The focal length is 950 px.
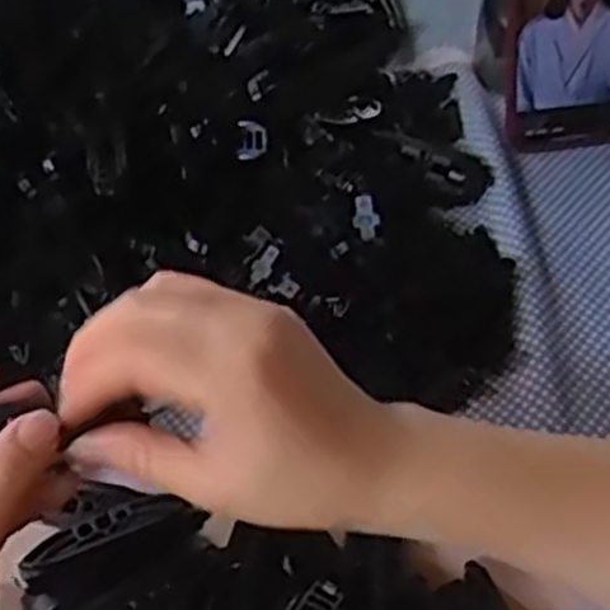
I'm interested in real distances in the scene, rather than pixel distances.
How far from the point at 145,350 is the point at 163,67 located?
0.835ft

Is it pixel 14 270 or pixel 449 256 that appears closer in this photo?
pixel 14 270

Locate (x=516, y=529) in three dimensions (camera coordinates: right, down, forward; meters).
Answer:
(0.077, 0.083, 0.344)

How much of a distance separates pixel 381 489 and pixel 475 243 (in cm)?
24.0

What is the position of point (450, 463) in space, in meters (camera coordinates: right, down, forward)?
(0.052, 0.057, 0.339)

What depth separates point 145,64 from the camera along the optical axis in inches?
20.29

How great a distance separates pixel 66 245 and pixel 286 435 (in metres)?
0.219

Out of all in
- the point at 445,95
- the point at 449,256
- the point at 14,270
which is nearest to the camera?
the point at 14,270

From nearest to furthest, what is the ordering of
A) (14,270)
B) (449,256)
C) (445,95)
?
(14,270)
(449,256)
(445,95)

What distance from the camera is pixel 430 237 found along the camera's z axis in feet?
1.733

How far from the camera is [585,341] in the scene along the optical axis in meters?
0.486

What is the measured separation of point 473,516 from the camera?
1.113 feet

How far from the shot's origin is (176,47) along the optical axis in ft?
1.712

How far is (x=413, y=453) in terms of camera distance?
1.085 ft

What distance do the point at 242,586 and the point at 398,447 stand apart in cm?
8.9

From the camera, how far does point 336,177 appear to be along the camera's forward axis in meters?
0.519

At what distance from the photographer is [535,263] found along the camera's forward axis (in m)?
0.519

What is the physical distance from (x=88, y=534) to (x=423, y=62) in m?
0.423

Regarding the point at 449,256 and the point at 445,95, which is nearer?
the point at 449,256

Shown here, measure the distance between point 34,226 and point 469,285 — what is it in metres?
0.226

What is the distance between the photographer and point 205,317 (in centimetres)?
31.7

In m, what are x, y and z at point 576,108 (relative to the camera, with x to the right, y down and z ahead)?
(0.164, -0.118, 0.590)
